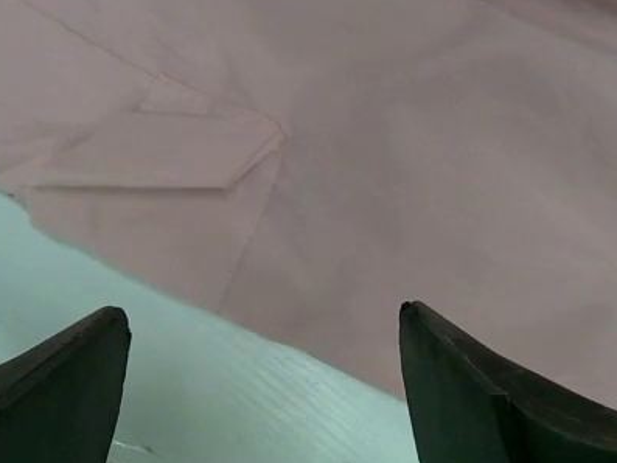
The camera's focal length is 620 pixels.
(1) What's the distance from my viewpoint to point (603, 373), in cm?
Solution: 23.7
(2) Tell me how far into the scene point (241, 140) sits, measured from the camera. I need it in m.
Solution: 0.248
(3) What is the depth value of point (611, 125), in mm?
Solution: 234
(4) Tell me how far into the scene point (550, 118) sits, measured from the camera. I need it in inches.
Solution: 9.3
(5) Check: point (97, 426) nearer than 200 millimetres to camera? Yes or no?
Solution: Yes
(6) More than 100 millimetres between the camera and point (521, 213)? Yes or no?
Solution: Yes
